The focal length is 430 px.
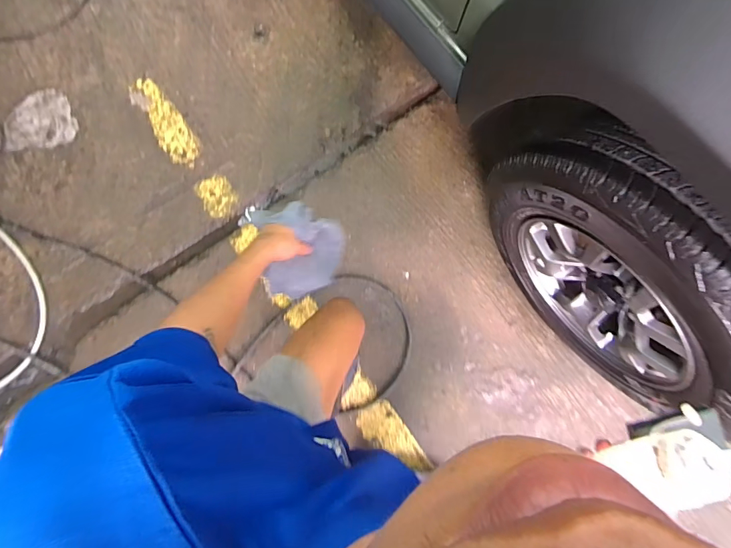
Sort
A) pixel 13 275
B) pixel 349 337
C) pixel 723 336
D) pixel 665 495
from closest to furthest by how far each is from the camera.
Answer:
pixel 665 495 → pixel 723 336 → pixel 349 337 → pixel 13 275

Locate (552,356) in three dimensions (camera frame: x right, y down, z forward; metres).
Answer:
(0.490, 0.216, 1.133)

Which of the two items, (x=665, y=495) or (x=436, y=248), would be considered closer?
(x=665, y=495)

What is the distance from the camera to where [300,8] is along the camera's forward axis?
4.421 feet

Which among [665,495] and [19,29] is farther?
[19,29]

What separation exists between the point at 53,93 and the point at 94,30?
24.0cm

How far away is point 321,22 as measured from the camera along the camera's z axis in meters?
1.34

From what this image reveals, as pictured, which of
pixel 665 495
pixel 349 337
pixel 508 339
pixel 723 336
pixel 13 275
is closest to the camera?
pixel 665 495

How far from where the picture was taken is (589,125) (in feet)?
2.17

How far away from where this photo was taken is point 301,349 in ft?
2.27

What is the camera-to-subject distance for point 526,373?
112.5cm

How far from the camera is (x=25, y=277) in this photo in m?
1.27

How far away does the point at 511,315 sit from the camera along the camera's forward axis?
116.2 centimetres

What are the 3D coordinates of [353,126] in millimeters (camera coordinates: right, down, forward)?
(-37, -446, 1311)

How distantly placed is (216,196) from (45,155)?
566 mm

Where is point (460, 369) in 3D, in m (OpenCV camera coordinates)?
(0.250, 0.253, 1.146)

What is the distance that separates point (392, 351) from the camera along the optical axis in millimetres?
1180

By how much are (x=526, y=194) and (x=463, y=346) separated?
506 millimetres

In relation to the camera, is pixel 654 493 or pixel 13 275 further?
pixel 13 275

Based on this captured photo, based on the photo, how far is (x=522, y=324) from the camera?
115.5 centimetres

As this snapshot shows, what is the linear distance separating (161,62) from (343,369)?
120.4cm

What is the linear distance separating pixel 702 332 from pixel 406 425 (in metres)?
0.71

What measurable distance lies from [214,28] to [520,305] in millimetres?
1255
